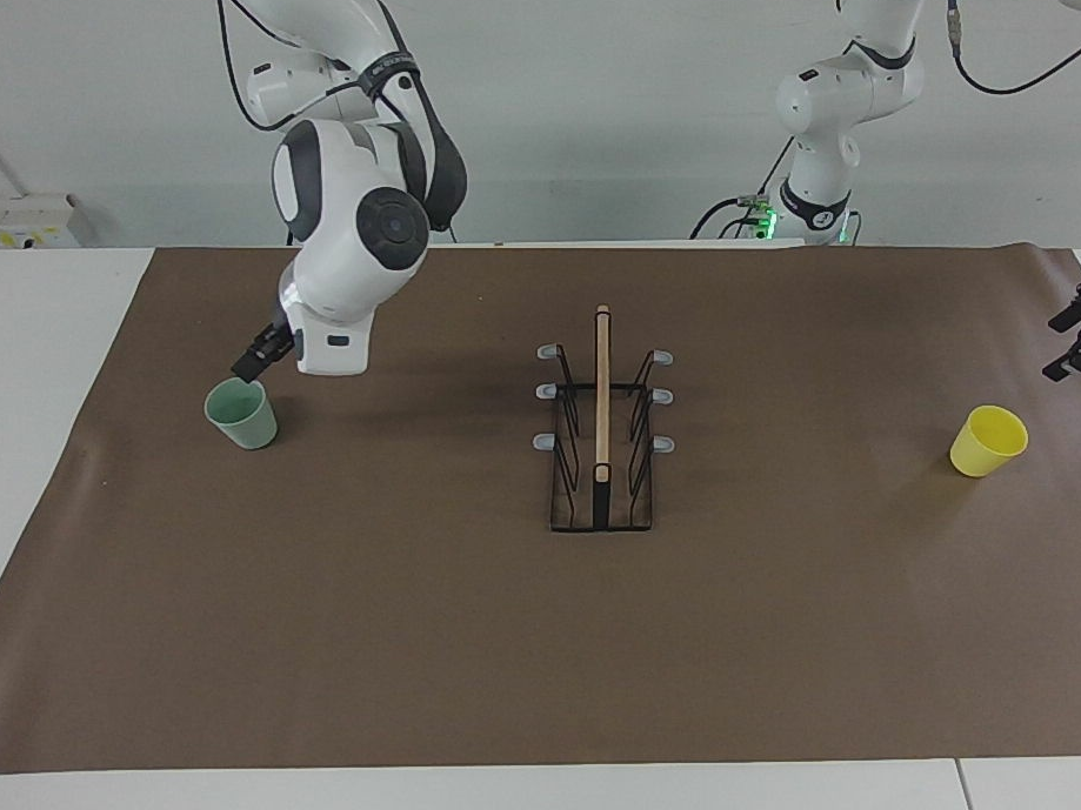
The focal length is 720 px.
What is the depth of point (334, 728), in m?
0.799
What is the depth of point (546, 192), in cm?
193.2
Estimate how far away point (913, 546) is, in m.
0.936
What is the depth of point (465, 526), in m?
0.944
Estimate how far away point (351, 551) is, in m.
0.918
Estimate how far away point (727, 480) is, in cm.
99.2
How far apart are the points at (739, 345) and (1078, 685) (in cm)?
60.7
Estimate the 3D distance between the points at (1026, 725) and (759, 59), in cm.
140.8
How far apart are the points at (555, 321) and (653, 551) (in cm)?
41.0
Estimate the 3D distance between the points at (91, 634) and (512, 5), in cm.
135.3
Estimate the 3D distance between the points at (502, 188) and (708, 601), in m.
1.348
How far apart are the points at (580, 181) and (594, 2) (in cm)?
46.8
